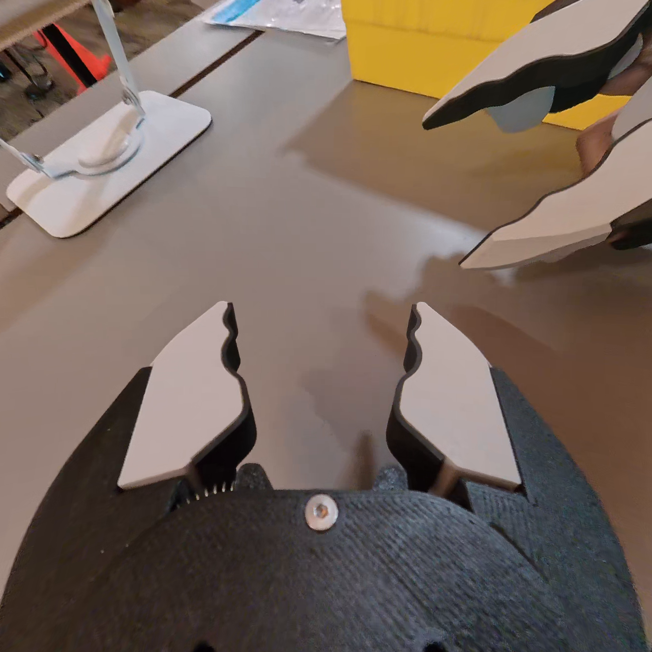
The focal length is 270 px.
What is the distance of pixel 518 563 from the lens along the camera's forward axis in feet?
0.14

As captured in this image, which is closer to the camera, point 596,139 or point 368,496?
point 368,496

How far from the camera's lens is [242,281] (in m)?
0.23

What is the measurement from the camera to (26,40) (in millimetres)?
2543

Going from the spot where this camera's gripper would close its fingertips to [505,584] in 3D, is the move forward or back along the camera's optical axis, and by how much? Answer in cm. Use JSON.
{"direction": "back", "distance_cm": 10.3}

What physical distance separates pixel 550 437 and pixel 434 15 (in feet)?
1.08

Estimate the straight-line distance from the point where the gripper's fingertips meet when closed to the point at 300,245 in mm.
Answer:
108

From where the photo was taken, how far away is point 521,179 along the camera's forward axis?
0.738 feet

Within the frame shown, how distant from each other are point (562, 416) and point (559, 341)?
0.149 ft

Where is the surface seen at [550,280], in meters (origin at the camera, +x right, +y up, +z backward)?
(0.153, 0.031, -0.186)

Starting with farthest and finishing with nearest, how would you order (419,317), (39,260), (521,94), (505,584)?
1. (39,260)
2. (521,94)
3. (419,317)
4. (505,584)

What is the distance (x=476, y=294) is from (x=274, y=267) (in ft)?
0.51

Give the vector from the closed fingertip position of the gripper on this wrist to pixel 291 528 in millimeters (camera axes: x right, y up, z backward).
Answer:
(-5, -45, 96)

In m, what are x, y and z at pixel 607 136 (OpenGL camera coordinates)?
(0.154, 0.104, -0.150)

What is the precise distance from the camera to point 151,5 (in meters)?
2.68

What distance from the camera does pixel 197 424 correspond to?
0.230 ft

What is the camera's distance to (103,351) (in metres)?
0.22

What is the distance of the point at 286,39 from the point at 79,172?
13.06 inches

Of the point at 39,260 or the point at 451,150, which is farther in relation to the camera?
the point at 39,260

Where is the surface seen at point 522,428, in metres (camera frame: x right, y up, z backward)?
(0.050, -0.026, -0.069)

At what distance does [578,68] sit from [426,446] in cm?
18.1

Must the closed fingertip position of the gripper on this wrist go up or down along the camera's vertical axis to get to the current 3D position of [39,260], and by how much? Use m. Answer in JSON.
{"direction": "up", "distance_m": 0.056}

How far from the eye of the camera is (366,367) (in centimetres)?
18.1

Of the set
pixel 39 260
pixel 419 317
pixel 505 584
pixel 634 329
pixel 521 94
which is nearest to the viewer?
pixel 505 584

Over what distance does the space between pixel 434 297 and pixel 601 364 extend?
100mm

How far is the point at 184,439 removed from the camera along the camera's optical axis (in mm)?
67
